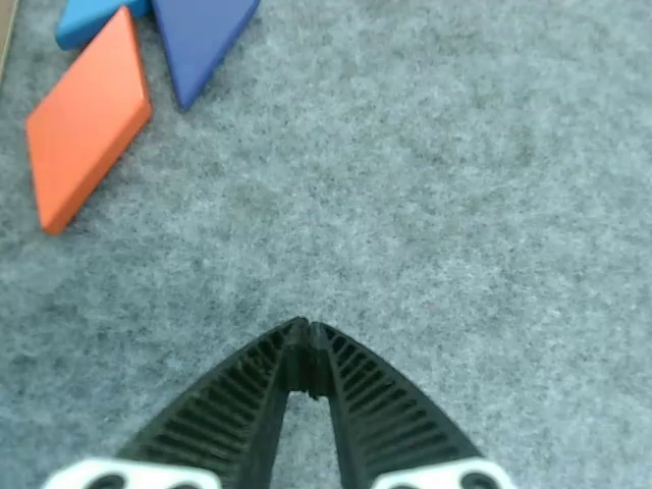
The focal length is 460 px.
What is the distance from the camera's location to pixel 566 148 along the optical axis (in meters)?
0.155

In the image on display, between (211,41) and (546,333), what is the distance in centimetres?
13.9

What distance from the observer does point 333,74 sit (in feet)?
0.507

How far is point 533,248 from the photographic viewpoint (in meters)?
0.148

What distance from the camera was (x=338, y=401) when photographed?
0.307 ft

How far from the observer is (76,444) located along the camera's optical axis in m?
0.126

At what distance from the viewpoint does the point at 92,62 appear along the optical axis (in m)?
0.141

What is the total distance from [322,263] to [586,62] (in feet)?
0.387

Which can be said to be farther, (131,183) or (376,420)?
(131,183)

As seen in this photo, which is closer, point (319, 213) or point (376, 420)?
point (376, 420)

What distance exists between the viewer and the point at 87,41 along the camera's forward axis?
14.9cm

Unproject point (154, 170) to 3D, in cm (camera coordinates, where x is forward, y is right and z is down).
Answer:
(14.3, -5.7, -2.3)

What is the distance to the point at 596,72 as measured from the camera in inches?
6.39

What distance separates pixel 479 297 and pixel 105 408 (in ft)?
0.373

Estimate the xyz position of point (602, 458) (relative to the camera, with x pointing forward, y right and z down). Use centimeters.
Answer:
(13.7, 7.9, 6.4)

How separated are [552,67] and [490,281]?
8.0cm

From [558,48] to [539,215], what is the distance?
63 mm

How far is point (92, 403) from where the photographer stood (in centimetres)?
12.8

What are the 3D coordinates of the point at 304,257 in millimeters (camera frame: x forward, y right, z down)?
(142, -10, 4)

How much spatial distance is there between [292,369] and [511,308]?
0.243 feet
